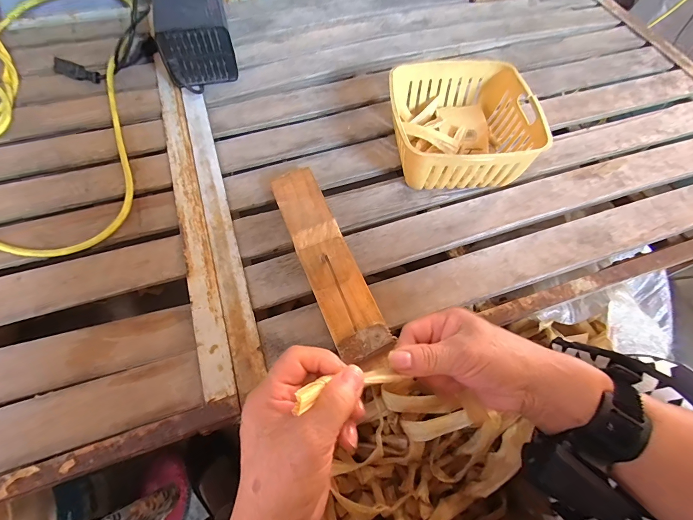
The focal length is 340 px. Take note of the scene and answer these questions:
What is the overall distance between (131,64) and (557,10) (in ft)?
2.669

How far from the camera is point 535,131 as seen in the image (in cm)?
43.2

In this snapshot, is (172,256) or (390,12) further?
(390,12)

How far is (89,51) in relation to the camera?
593 mm

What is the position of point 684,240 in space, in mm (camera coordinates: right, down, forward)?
(457, -26, 459)

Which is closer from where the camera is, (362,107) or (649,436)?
(649,436)

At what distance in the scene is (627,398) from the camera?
0.248 m

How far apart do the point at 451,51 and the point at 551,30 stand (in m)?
0.215

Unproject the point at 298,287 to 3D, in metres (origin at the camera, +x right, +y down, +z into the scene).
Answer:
(-0.058, 0.034, 0.410)

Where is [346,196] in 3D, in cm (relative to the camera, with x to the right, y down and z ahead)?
(-0.1, -8.8, 47.0)

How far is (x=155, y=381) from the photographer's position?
36.1 cm

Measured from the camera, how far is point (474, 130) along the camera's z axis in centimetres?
48.6

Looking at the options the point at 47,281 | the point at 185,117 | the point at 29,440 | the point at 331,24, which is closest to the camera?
the point at 29,440

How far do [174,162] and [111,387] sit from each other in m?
0.305

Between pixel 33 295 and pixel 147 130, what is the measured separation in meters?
0.274

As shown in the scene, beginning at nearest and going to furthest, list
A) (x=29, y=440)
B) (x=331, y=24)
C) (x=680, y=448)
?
(x=680, y=448), (x=29, y=440), (x=331, y=24)

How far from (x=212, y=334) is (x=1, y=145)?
432mm

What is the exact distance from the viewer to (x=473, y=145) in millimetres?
489

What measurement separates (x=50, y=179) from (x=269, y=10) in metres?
0.492

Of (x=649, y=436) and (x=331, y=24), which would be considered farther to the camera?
(x=331, y=24)

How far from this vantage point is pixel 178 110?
53.6cm

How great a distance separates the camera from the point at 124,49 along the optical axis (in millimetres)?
536

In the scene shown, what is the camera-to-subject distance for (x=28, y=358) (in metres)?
0.364
